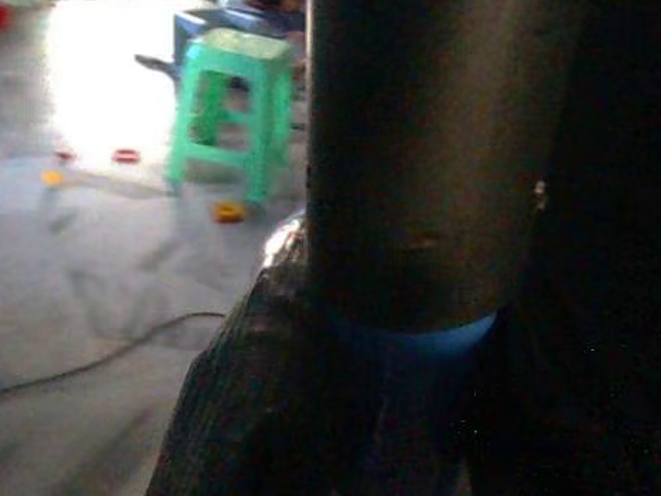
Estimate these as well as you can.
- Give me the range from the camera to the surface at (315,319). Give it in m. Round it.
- The camera is 0.07 m from the surface at (315,319).
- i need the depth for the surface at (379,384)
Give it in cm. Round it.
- I'd estimate 7 cm.
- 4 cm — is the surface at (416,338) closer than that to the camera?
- Nope
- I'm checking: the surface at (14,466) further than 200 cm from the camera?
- Nope
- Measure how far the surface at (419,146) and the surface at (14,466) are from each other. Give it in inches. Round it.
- Looks like 41 in.
